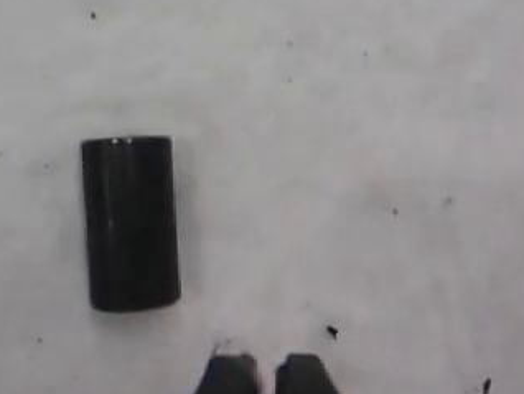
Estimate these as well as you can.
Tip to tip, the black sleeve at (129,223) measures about 3.5 cm.
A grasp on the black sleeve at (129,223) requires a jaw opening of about 1.8 cm.
